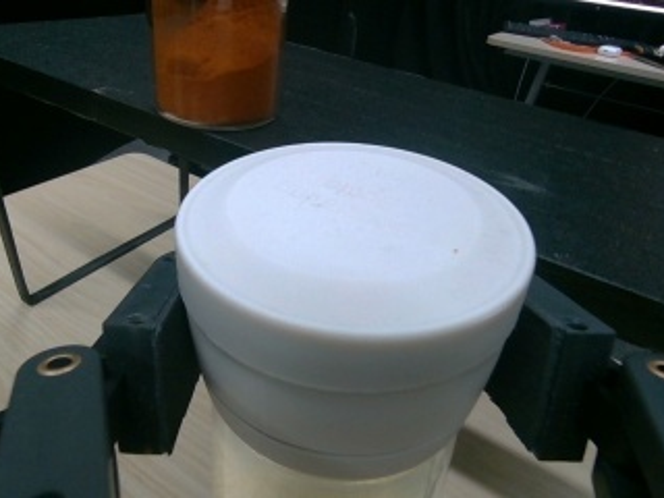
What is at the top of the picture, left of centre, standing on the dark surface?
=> A clear jar of orange-red powder
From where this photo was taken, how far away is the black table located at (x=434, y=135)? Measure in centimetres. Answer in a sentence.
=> The camera is 22.5 cm from the black table located at (x=434, y=135).
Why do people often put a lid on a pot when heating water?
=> A lid keeps the heat in, so the water boils sooner.
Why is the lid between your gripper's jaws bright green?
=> The lid between my jaws isn't green; it's white.
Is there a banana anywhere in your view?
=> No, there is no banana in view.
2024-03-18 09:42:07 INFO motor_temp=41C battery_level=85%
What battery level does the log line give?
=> 85%
